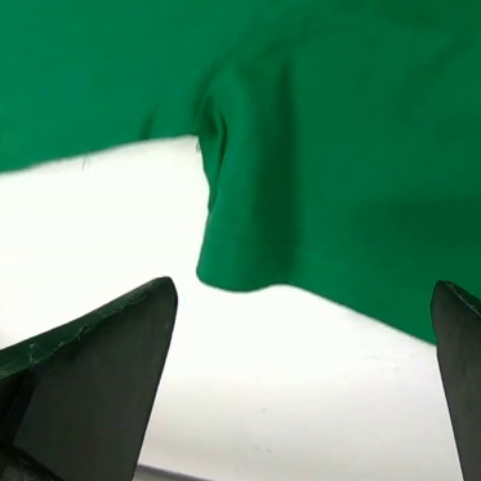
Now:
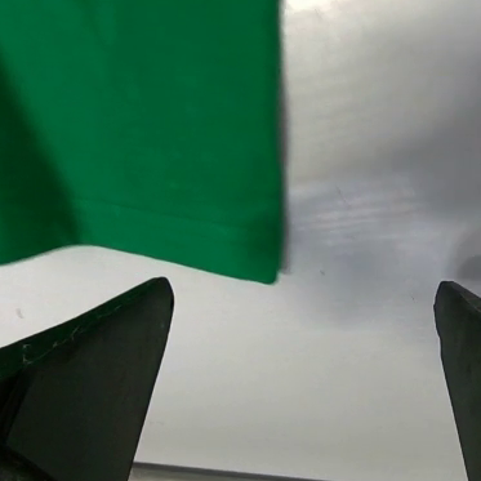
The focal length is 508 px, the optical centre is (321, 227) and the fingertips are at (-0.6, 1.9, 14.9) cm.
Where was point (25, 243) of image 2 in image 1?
[261, 275]
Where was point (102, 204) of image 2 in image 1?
[325, 257]
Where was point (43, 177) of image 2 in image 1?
[286, 223]
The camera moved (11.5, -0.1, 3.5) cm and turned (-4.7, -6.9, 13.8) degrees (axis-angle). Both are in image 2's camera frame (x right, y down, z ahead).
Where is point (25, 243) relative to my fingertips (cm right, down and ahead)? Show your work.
In image 1: (261, 275)
Lens distortion: small
Corrected for the turn = (261, 275) rotated by (4.7, 6.9, -13.8) degrees = (330, 239)
Disparity in x = 330 - 25 = 305 px
Pixels from centre = 330 - 321 = 9 px
Depth = (focal length × move right - pixels from centre × move ahead) / disparity = (508 × 11.5 - 9 × 3.5) / 305 = (5842 - 31.5) / 305 = 5810.5 / 305 = 19.1 cm
Right of the camera = (x - centre x) × depth / focal length = (25 - 321) × 19.1 / 508 = -11.1 cm
Down from the camera = (y - centre y) × depth / focal length = (243 - 227) × 19.1 / 508 = 0.6 cm
Offset = (right, down, depth) - fingertips = (-11.1, 0.6, 19.1) - (-0.6, 1.9, 14.9) = (-10.5, -1.3, 4.2) cm
Would the fingertips close on that exact spot? no
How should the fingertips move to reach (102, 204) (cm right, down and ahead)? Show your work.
In image 1: (325, 257)
Lens distortion: small
Corrected for the turn = (325, 257) rotated by (4.7, 6.9, -13.8) degrees = (388, 207)
Disparity in x = 388 - 102 = 286 px
Pixels from centre = 388 - 321 = 67 px
Depth = (focal length × move right - pixels from centre × move ahead) / disparity = (508 × 11.5 - 67 × 3.5) / 286 = (5842 - 234.5) / 286 = 5607.5 / 286 = 19.6 cm
Right of the camera = (x - centre x) × depth / focal length = (102 - 321) × 19.6 / 508 = -8.4 cm
Down from the camera = (y - centre y) × depth / focal length = (204 - 227) × 19.6 / 508 = -0.9 cm
Offset = (right, down, depth) - fingertips = (-8.4, -0.9, 19.6) - (-0.6, 1.9, 14.9) = (-7.8, -2.8, 4.7) cm
Would the fingertips close on that exact spot? no
